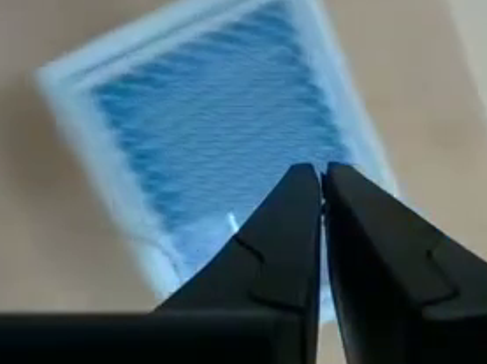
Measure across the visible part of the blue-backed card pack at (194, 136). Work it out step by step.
Physical size: about 7.8 cm
Edge pixels: (94, 183), (345, 68)
Apparent size = sqrt((345 - 94)^2 + (183 - 68)^2) = 276 px
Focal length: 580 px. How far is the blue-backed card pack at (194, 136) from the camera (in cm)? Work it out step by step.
Distance from the camera = focal length * physical size / apparent size = 580 * 7.8 / 276 = 16.4 cm
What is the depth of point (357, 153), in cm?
17.7
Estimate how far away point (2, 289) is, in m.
0.152
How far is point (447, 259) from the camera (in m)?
0.068
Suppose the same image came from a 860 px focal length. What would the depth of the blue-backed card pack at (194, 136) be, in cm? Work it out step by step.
Distance from the camera = focal length * physical size / apparent size = 860 * 7.8 / 276 = 24.3 cm
